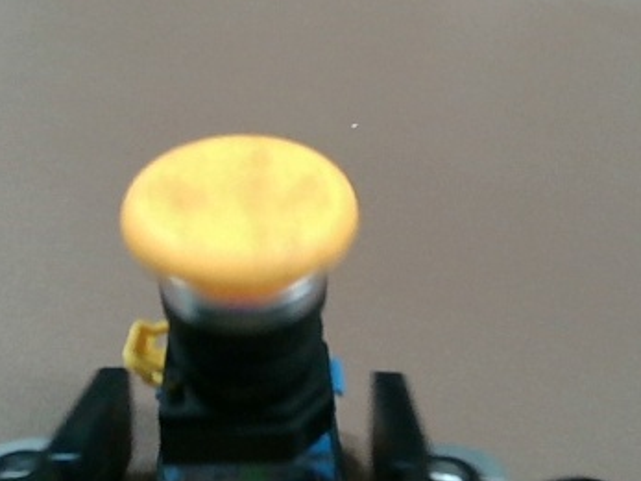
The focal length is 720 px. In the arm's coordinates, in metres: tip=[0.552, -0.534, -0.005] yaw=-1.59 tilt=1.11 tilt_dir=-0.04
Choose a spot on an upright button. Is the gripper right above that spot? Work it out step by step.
Upright button: at (244, 328)
Spot straight below the gripper: (248, 440)
Gap right in the image ≈ 0.002 m
Gap up in the image ≈ -0.027 m, ignoring height (the point only appears above the landing spot because of the viewpoint)
Image right, in the arm's axes = (cos(yaw), sin(yaw)) = (cos(-1.59), sin(-1.59)) = (-0.019, -1.000)
Image up, in the arm's axes = (-sin(yaw), cos(yaw)) = (1.000, -0.019)
Move = gap right × image right + gap up × image up = 0.002 × (-0.019, -1.000) + (-0.027) × (1.000, -0.019) = (-0.027, -0.001) m
Goal = tip + move = (0.552, -0.534) + (-0.027, -0.001) = (0.525, -0.535) m
Length of the move = √((-0.027)² + (-0.001)²) = 0.027 m
Lined up (within 0.02 m)? 0.027 ≥ 0.02, so no
